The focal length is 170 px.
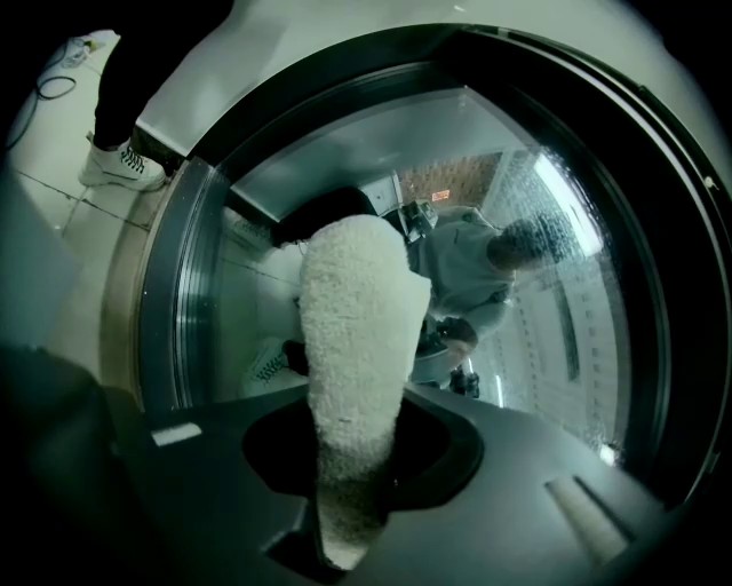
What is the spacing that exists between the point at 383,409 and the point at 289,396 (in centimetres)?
4.5

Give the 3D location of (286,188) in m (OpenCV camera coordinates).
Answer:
(-0.317, -0.412, 0.584)

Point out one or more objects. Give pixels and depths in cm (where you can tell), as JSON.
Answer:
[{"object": "cloth", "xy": [355, 333], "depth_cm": 6.9}, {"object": "glass", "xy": [228, 264]}]

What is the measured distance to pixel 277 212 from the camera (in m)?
0.709

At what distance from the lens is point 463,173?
2020 mm

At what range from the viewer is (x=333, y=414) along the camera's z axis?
6.7cm

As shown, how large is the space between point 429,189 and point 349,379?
9.737 ft

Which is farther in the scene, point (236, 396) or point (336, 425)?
point (236, 396)

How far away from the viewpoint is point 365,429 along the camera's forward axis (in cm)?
6.7

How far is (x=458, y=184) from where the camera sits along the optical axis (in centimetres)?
225.2

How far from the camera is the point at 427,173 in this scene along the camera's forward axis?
204.3 cm

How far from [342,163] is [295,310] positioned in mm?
759

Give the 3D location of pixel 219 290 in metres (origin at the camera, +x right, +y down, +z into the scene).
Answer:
(-0.553, -0.011, 0.530)

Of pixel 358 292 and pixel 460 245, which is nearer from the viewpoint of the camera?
pixel 358 292

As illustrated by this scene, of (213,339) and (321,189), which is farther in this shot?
(321,189)

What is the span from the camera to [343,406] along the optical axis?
0.218 feet

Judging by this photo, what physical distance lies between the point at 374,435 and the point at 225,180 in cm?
75.1

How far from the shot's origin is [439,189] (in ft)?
7.728
